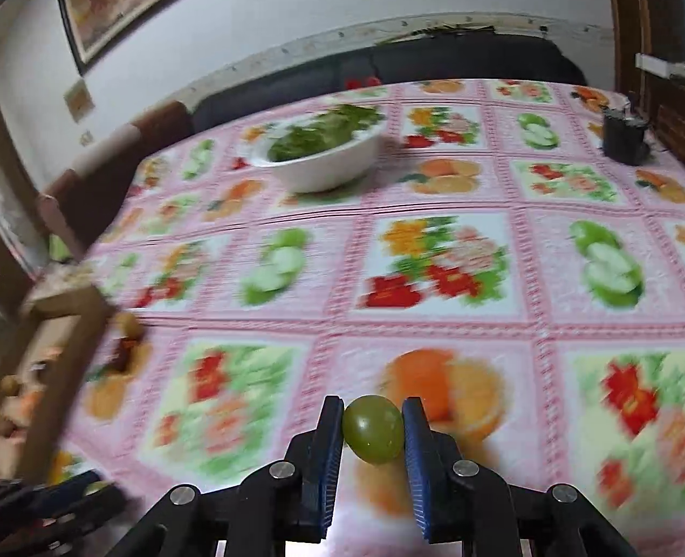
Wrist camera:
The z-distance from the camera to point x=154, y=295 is 29.2 cm.
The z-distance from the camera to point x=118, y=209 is 126.4 cm.
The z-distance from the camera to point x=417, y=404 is 10.6 cm.
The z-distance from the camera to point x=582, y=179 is 24.9 cm.
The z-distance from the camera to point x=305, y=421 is 15.8 cm.
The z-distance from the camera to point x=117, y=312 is 29.5 cm.
